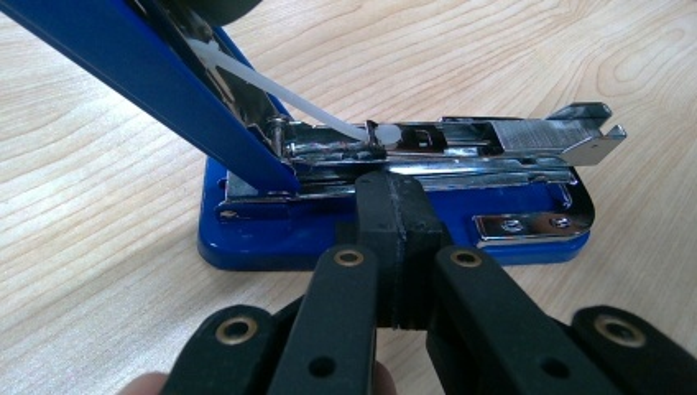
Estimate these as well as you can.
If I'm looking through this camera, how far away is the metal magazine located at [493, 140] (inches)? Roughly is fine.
4
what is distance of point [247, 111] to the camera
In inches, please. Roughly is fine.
4
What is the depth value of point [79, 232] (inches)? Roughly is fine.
4
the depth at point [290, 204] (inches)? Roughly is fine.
4
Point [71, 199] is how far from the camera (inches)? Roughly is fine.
5
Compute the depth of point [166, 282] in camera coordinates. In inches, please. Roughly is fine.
4
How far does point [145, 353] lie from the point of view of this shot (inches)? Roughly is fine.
4
